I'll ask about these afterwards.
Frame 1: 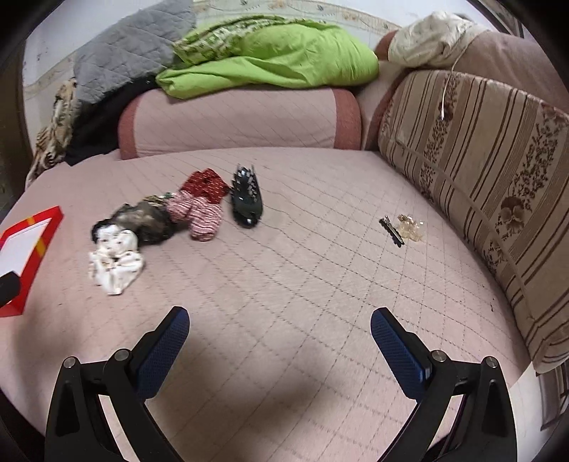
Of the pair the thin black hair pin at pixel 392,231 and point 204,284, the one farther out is the thin black hair pin at pixel 392,231.
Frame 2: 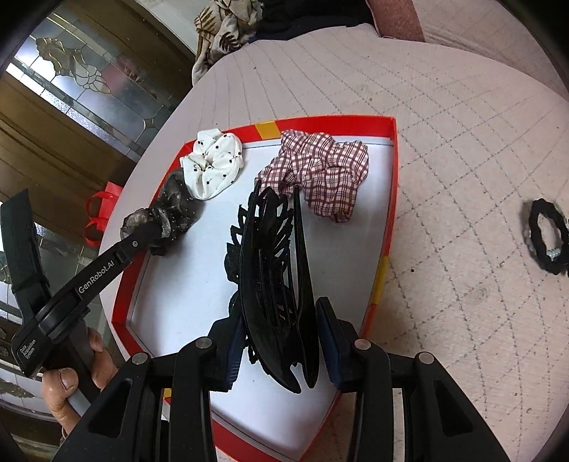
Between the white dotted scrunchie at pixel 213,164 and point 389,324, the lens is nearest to point 389,324.
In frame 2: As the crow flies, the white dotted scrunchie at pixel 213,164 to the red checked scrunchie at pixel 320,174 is 0.13 m.
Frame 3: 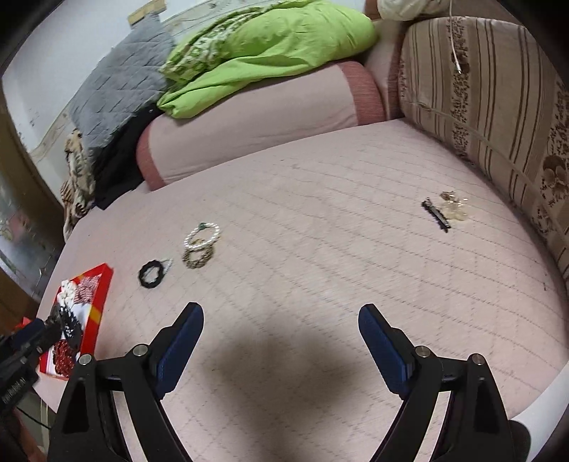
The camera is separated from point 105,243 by 0.48 m.
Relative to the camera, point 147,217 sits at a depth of 0.49 m.
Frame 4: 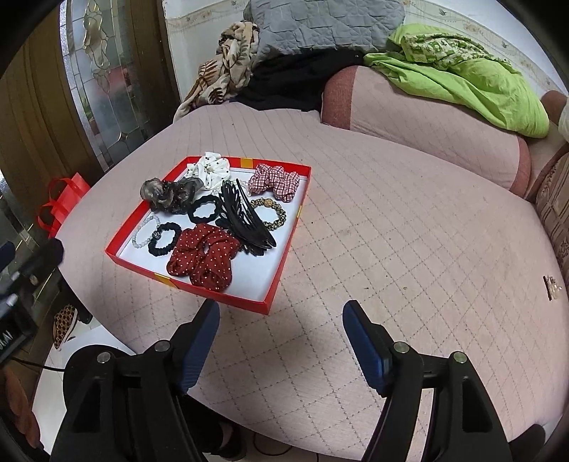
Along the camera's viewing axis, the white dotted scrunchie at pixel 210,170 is 0.38 m out.
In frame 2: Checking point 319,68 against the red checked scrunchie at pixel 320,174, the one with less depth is the red checked scrunchie at pixel 320,174.
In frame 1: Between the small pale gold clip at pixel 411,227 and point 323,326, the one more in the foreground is point 323,326.
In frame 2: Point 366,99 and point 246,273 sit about 0.23 m from each other.
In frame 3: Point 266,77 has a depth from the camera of 0.46 m.
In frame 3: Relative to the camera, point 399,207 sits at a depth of 0.29 m.
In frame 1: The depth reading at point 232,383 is 0.16 m.
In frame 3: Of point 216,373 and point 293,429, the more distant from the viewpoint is point 216,373.
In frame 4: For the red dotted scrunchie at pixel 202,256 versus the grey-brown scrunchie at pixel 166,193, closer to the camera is the red dotted scrunchie.
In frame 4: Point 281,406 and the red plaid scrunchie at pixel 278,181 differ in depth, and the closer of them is point 281,406.
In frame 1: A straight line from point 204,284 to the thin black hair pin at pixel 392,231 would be 0.29 m long.
